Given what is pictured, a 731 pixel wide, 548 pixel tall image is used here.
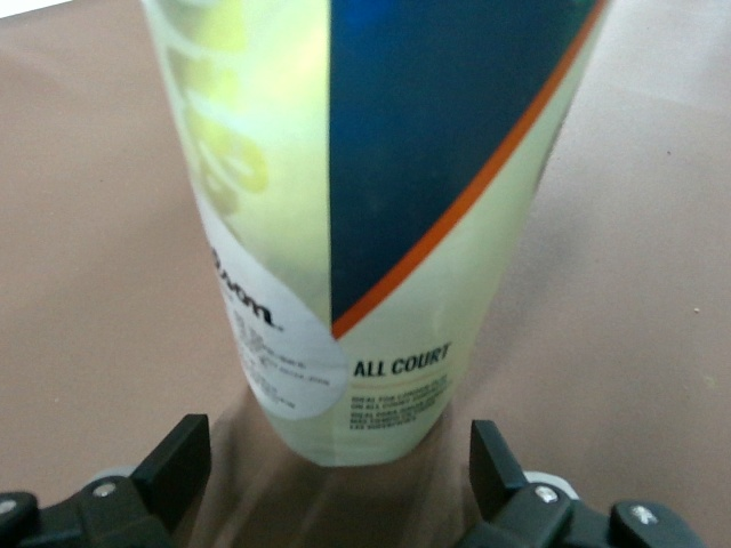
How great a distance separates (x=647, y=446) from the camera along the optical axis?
0.163 m

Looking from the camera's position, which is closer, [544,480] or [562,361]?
[544,480]

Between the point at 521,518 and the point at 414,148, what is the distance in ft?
0.268

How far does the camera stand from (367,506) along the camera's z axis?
0.143 m

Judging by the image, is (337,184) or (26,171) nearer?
(337,184)

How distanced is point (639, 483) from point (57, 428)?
8.03 inches

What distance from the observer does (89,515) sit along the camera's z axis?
3.77 inches

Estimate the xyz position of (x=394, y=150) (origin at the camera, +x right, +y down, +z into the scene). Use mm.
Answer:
(4, -19, 67)

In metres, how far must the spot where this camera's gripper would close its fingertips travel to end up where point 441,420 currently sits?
0.038

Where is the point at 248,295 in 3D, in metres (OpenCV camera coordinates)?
(-0.026, 0.004, 0.097)

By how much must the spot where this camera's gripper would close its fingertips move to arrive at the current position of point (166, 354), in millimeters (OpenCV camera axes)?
(-70, -32, 11)

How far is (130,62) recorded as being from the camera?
0.347m

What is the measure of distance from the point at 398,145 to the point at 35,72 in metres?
0.384

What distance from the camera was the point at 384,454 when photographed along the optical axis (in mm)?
146

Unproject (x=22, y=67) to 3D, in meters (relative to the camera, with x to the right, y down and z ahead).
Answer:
(-0.258, -0.157, 0.328)

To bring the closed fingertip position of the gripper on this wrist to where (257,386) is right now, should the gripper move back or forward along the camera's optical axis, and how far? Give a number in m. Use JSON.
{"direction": "back", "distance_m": 0.030}

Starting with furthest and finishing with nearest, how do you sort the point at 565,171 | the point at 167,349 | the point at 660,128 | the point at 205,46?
the point at 660,128 > the point at 565,171 > the point at 167,349 > the point at 205,46

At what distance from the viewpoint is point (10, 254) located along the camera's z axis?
20.5cm

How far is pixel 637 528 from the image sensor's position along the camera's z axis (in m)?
0.092

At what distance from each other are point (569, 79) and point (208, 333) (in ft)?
0.520

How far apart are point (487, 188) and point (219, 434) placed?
0.128m

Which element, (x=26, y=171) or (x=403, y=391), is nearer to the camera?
(x=403, y=391)

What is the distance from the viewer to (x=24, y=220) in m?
0.221

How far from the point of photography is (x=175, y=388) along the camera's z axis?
0.166 meters

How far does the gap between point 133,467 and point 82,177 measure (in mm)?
179

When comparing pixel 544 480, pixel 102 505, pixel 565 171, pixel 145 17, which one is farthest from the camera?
pixel 145 17

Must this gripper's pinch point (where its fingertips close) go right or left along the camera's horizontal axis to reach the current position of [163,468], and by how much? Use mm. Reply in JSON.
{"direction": "left", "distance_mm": 45}
